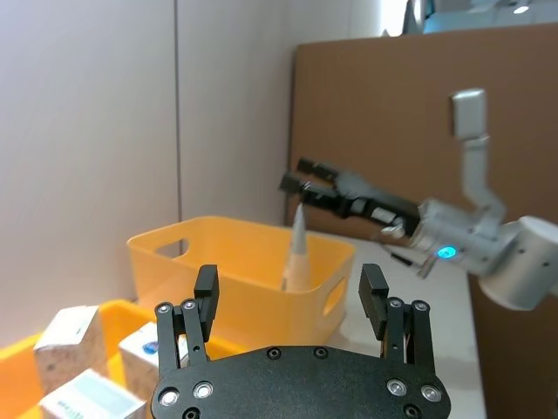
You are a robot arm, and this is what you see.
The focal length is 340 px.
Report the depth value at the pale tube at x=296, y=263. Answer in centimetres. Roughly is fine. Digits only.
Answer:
49
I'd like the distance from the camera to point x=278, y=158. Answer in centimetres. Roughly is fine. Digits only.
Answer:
96
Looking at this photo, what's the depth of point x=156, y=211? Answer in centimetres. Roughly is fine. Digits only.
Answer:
58
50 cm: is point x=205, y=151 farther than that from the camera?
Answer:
Yes.
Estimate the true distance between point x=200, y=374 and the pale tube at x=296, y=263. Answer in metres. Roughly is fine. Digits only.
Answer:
0.37
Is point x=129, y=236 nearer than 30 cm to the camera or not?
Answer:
No.
